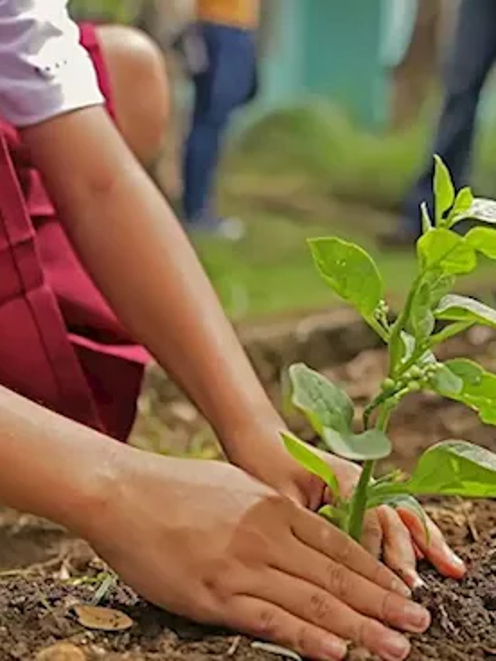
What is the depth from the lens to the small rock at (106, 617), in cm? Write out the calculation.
Opposite edges: (74, 614), (133, 624)
Physical size parallel to the image plane ≈ 3.6 cm
Size in the image = √((133 − 74)² + (624 − 614)²) = 60 px
Focal length ≈ 1430 px
Distance from the camera = focal length × physical size ÷ size in the image = 1430 × 3.6 ÷ 60 = 85.8 cm
